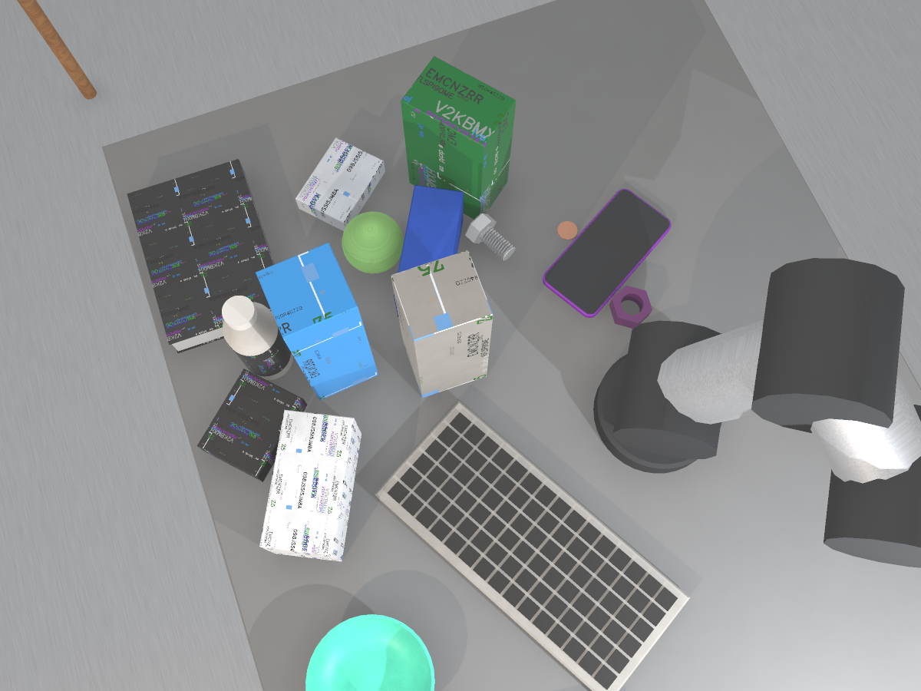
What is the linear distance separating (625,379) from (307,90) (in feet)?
1.709

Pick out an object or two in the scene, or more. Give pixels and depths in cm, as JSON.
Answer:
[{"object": "box", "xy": [319, 320], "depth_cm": 76.2}]

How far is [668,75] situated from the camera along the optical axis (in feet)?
3.546

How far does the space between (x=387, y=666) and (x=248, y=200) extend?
510 millimetres

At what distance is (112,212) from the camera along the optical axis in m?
1.815

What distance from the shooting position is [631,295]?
978 mm

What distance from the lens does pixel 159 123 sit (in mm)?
1877

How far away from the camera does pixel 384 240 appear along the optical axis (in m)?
0.947

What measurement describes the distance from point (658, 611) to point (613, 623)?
46 millimetres

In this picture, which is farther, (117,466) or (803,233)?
(117,466)

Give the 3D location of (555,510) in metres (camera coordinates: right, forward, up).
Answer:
(0.095, 0.906, -0.165)

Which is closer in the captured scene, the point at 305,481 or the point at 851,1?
the point at 305,481

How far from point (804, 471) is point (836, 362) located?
34.0 cm

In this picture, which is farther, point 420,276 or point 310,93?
point 310,93

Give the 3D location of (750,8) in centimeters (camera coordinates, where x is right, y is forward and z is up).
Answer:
(63.2, 196.7, 73.2)

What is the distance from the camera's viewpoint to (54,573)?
5.246 feet

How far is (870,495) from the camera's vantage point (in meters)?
0.672

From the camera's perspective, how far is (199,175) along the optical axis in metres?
1.004
